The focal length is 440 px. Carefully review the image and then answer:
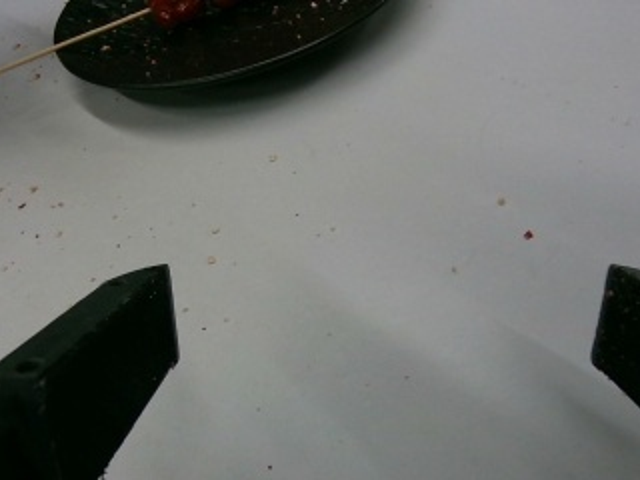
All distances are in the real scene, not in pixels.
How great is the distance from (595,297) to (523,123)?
75mm

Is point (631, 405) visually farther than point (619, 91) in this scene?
No

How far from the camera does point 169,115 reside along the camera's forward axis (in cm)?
21.7

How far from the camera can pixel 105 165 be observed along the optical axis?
20.5 centimetres

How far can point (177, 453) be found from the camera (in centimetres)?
12.0

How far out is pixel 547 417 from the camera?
10.4 cm

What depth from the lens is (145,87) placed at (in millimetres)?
193

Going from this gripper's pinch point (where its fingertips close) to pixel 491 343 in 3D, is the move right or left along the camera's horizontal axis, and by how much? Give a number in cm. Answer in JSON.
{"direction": "right", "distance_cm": 3.2}

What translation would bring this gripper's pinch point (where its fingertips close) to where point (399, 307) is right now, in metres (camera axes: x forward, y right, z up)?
(0.019, 0.009, -0.014)

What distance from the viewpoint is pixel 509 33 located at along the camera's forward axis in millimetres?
197

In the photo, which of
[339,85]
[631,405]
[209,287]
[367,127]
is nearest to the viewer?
[631,405]

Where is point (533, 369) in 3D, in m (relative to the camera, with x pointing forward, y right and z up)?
(0.111, 0.056, -0.034)

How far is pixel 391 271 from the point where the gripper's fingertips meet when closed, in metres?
0.028

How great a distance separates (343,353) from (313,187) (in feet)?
0.223

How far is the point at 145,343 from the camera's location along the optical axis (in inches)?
3.02

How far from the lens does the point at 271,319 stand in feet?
0.453

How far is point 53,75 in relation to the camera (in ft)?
0.881

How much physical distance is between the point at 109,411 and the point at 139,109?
7.65 inches

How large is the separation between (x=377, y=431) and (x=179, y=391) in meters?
0.060

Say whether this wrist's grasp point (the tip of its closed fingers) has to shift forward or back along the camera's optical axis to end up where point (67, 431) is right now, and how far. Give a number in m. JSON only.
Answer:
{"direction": "back", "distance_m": 0.054}

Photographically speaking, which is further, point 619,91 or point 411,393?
point 619,91

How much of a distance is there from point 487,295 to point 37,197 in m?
0.195

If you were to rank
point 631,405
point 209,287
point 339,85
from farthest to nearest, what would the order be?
point 339,85 > point 209,287 > point 631,405

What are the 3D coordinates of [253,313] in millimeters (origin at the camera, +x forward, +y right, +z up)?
(141, -21, -23)

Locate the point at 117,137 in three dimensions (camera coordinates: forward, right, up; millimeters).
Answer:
(215, -98, 50)

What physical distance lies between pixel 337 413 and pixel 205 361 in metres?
0.045

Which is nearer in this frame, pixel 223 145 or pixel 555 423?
pixel 555 423
